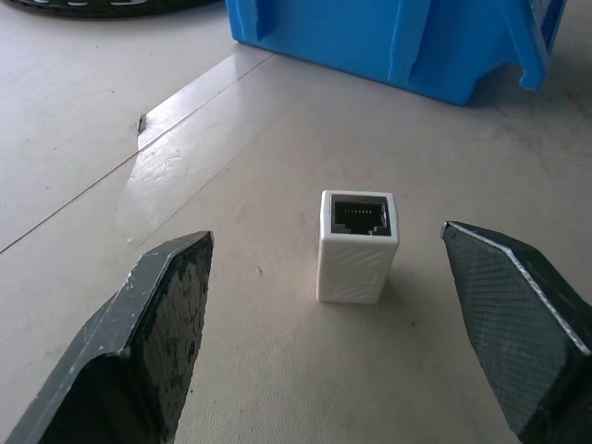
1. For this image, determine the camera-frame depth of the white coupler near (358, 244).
About 9.9 cm.
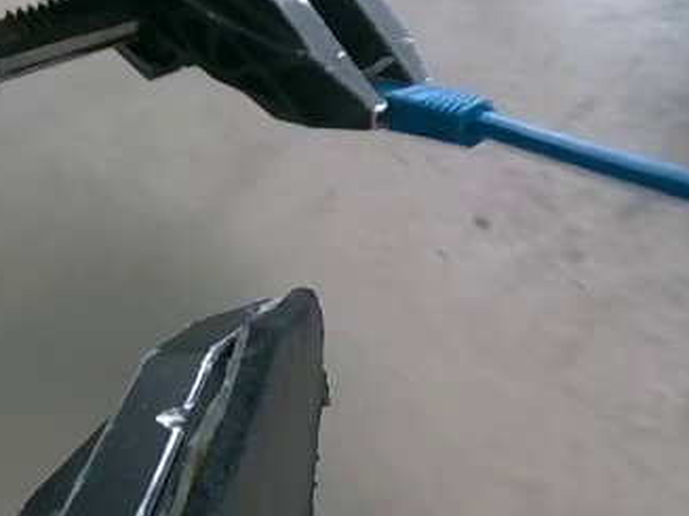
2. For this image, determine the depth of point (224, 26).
About 17.9 cm.
